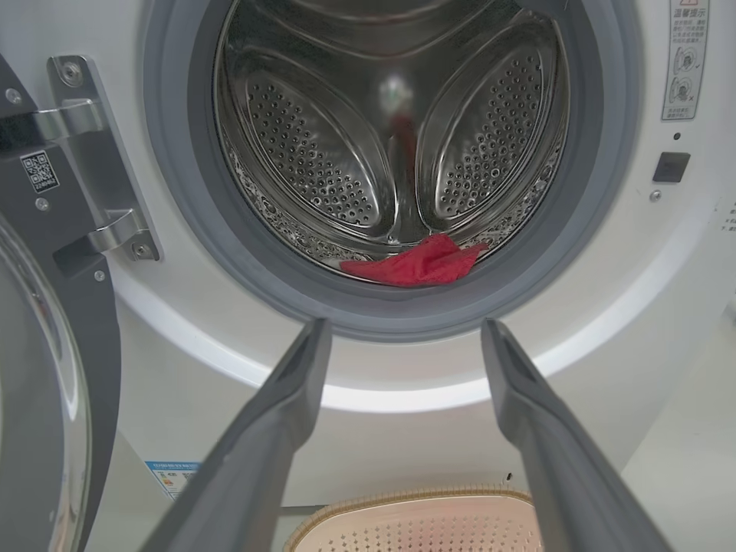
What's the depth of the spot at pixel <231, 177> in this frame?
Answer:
around 30.7 cm
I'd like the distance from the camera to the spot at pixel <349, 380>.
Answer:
around 36.3 cm
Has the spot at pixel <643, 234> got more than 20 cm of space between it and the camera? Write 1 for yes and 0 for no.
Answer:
1
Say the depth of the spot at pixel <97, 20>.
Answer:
around 21.5 cm
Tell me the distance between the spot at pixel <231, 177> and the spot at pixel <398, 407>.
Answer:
around 24.8 cm
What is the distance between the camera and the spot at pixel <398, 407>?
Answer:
around 35.8 cm
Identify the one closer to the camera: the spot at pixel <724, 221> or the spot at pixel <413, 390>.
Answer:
the spot at pixel <724, 221>
